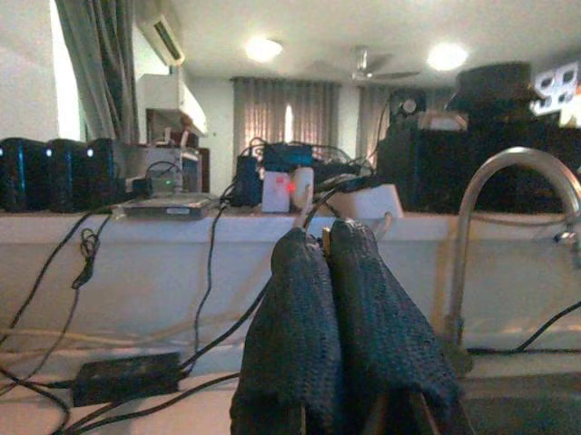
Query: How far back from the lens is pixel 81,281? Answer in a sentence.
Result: In camera coordinates, pixel 81,281 has a depth of 42.9 cm.
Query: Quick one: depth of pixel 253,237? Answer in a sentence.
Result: Looking through the camera, pixel 253,237 is about 51.3 cm away.
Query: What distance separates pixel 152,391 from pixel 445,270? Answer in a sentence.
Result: In the real scene, pixel 152,391 and pixel 445,270 are separated by 45.3 cm, point to point.
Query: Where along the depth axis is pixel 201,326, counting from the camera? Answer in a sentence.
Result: Pixel 201,326 sits 52.0 cm from the camera.
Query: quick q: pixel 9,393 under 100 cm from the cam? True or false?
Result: true
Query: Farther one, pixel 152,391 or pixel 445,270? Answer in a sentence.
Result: Of pixel 152,391 and pixel 445,270, the camera is farther from pixel 445,270.
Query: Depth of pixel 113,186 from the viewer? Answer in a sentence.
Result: Pixel 113,186 is at a depth of 53.5 cm.
